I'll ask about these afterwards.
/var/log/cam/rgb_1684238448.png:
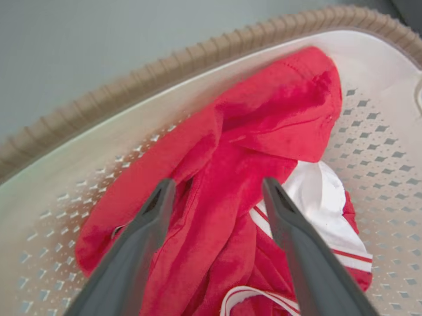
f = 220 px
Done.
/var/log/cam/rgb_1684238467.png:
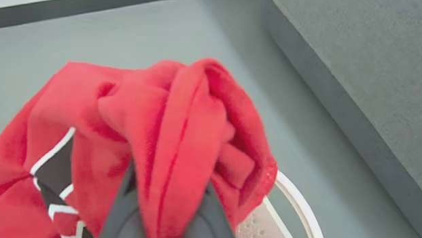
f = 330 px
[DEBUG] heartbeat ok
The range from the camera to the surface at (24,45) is 49 cm.
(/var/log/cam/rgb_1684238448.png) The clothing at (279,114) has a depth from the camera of 14 cm.
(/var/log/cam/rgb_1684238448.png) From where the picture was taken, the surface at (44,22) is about 25 cm away.
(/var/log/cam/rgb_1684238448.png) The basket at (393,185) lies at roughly 17 cm from the camera.
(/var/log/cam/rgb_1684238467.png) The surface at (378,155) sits 49 cm from the camera.
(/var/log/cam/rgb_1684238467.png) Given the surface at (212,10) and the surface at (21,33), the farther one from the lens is the surface at (212,10).
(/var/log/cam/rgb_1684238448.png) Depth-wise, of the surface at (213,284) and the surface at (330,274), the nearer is the surface at (330,274).
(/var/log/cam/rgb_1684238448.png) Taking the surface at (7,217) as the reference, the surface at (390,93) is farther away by 5 cm.
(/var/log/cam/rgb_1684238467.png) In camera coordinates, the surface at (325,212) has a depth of 51 cm.
